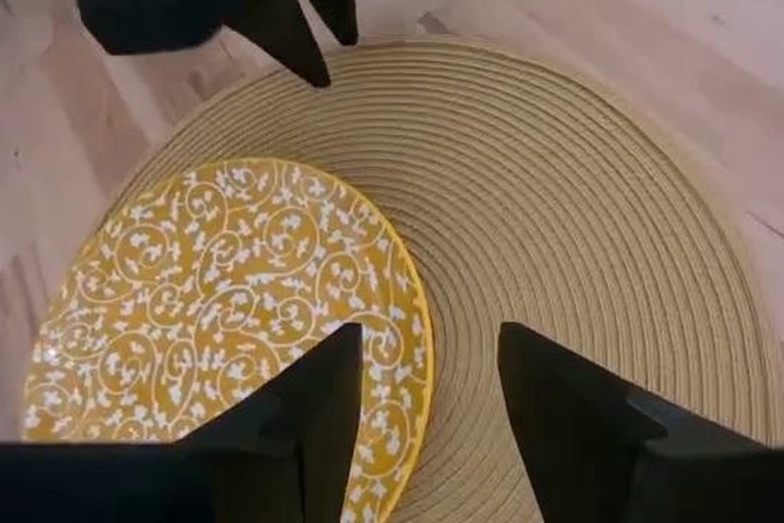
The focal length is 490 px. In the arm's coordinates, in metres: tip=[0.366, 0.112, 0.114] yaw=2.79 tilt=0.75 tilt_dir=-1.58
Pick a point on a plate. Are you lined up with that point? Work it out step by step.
Plate: at (216, 292)
Spot straight below the gripper: (487, 382)
Offset right in the image: about -0.132 m
Offset up in the image: about 0.046 m
Image right, in the arm's axes = (cos(yaw), sin(yaw)) = (cos(2.79), sin(2.79)) = (-0.939, 0.344)
Image up, in the arm's axes = (-sin(yaw), cos(yaw)) = (-0.344, -0.939)
Move = offset right * image right + offset up * image up = -0.132 * (-0.939, 0.344) + 0.046 * (-0.344, -0.939) = (0.108, -0.089) m
Goal = tip + move = (0.366, 0.112) + (0.108, -0.089) = (0.474, 0.023) m
Length of the move = sqrt(0.108^2 + (-0.089)^2) = 0.140 m
Lined up (within 0.02 m)? 0.140 >= 0.02, so no
